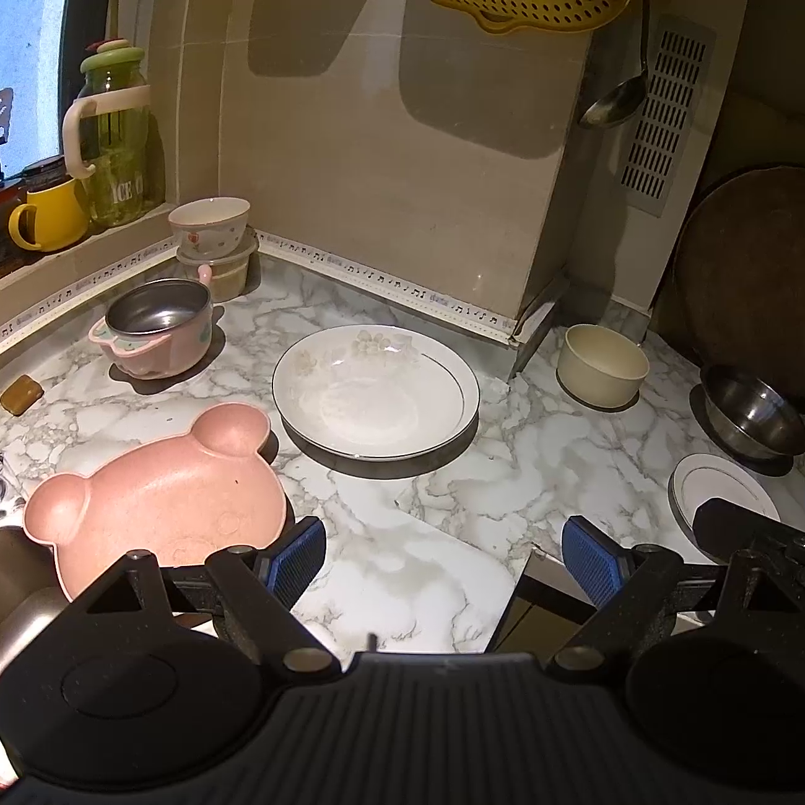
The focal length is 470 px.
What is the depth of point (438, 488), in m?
0.406
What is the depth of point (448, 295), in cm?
52.5
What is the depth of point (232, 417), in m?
0.392
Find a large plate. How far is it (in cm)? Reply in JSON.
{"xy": [368, 392], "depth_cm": 47.5}
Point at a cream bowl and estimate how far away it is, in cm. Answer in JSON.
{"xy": [210, 227], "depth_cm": 48.2}
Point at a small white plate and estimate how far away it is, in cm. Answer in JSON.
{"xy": [702, 476], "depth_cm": 46.8}
